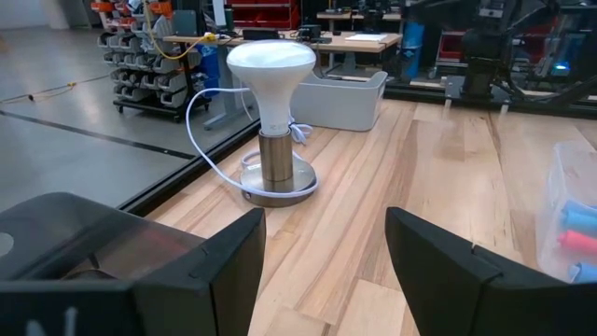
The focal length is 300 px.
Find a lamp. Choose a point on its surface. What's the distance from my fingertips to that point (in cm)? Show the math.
Where the fingertips would meet: at (329, 223), depth: about 11.0 cm
Lamp: at (270, 64), depth: about 29.2 cm
Forward = object depth - fingertip depth = 29.2 - 11.0 = 18.2 cm
Right of the fingertips: about -3.9 cm
Down from the fingertips: about -12.2 cm
Total distance = sqrt(forward^2 + right^2 + down^2) = sqrt(18.2^2 + (-3.9)^2 + (-12.2)^2) = 22.3 cm
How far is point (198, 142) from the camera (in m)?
2.607
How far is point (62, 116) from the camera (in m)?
3.287
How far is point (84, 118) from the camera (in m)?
3.222
